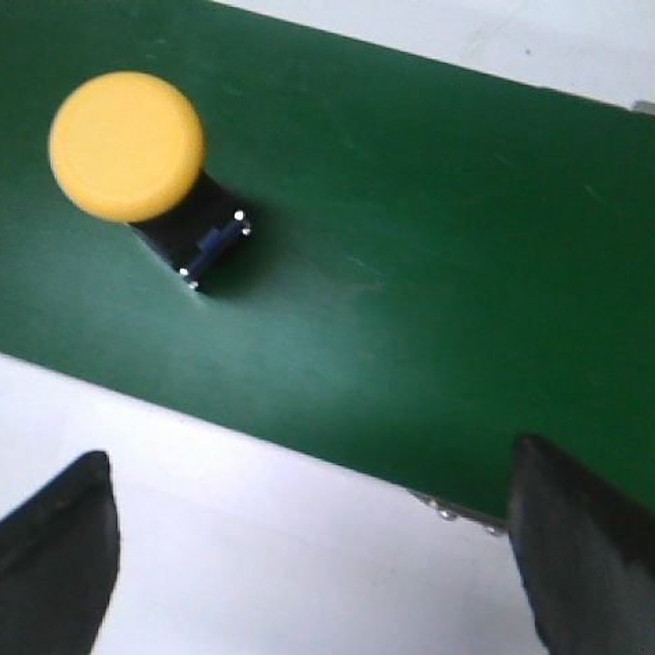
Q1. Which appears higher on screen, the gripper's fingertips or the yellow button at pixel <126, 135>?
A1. The yellow button at pixel <126, 135>.

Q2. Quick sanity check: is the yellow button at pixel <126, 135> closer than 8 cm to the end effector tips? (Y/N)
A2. N.

